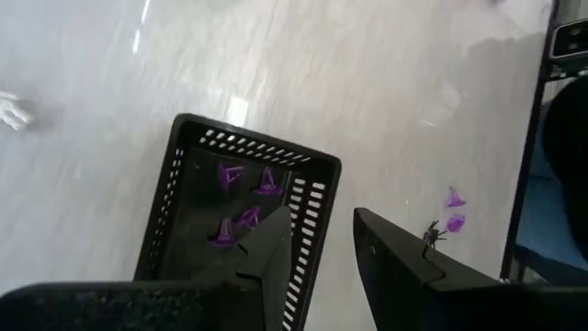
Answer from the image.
To stretch a string straight from the camera to one object, which needs the shorter string, the purple cone at (x=456, y=221) or the white skeleton at (x=15, y=116)?
a. the white skeleton b. the purple cone
a. the white skeleton
In a mirrored copy of this image, which would be further right, the purple cone at (x=456, y=221) or the white skeleton at (x=15, y=116)?
a. the white skeleton b. the purple cone
a. the white skeleton
If the aim is to nudge the white skeleton at (x=15, y=116) so it ends up further from the purple cone at (x=456, y=221), should the gripper contact the white skeleton at (x=15, y=116) on its left or right side from the camera's perspective?
a. right b. left
a. right
